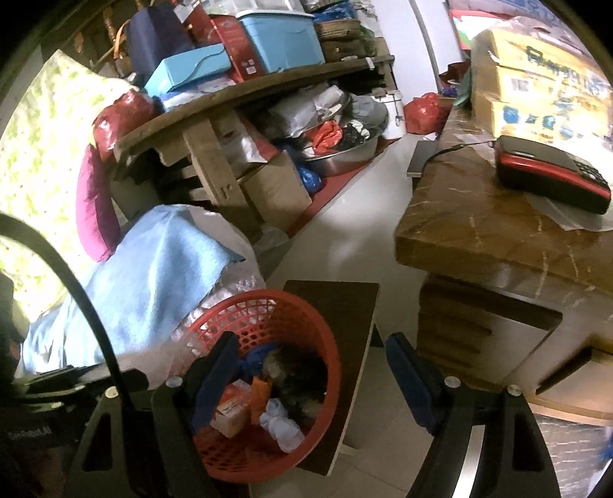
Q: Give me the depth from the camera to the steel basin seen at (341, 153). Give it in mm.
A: approximately 1134 millimeters
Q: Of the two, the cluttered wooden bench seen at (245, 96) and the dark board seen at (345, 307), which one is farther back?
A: the cluttered wooden bench
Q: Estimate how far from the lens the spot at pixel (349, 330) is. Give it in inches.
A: approximately 14.6 inches
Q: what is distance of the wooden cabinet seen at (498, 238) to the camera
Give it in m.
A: approximately 0.113 meters
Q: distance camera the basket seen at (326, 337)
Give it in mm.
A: approximately 226 millimeters
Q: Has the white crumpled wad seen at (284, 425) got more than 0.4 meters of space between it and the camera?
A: no
